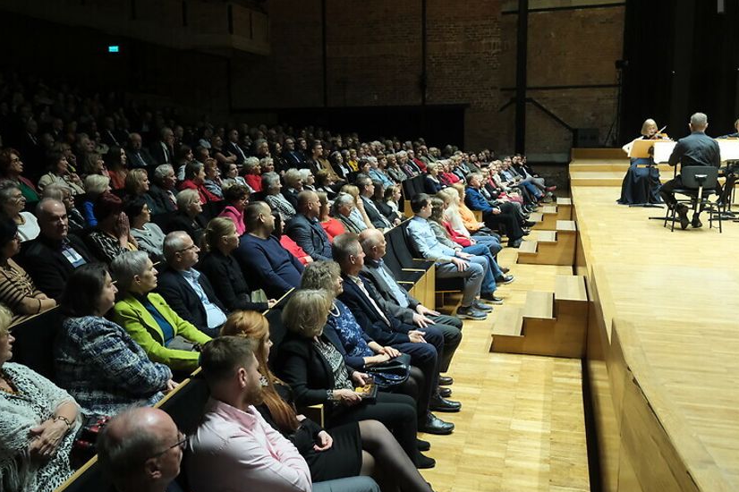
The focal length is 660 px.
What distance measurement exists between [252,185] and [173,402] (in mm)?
5317

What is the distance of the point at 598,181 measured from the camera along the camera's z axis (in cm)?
1083

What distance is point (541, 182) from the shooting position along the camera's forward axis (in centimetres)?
1228

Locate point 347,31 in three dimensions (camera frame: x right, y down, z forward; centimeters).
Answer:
(-47, -448, 1379)

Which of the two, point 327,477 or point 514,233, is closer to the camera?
point 327,477

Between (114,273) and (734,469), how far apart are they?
2179mm

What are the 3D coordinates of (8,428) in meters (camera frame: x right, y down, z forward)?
(-1.04, 0.52, 1.86)

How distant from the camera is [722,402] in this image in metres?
2.06

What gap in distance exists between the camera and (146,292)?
2.72m

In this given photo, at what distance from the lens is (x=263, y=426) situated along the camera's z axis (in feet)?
6.50

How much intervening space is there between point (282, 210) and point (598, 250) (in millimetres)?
2706

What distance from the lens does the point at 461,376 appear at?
4.28 meters

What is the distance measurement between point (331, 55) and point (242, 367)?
12849 millimetres

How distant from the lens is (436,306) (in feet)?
18.4

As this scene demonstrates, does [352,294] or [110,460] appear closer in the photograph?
[110,460]

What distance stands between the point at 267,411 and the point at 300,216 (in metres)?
2.72

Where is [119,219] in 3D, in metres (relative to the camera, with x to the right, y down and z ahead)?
(-1.39, -0.15, 3.61)

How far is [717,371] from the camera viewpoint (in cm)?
234

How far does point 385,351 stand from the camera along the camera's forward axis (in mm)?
3255

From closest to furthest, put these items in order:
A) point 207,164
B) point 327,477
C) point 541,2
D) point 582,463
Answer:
point 327,477 → point 582,463 → point 207,164 → point 541,2

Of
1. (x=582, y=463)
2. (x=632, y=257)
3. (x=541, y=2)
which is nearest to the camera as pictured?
(x=582, y=463)

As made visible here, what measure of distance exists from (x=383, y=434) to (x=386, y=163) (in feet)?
25.1
